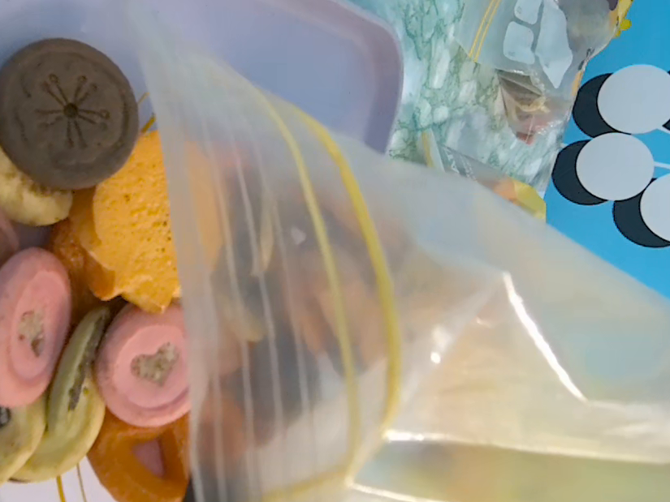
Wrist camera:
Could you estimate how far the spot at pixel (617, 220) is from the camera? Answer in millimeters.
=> Approx. 789 mm
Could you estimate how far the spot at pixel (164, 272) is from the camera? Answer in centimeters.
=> Approx. 12.8 cm
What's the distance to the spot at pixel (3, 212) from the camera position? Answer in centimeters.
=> Approx. 10.5 cm
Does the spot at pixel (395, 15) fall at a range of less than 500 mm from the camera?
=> Yes
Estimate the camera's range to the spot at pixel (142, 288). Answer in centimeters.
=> Approx. 12.7 cm
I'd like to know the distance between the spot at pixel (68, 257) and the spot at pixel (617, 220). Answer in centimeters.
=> Approx. 78.2 cm
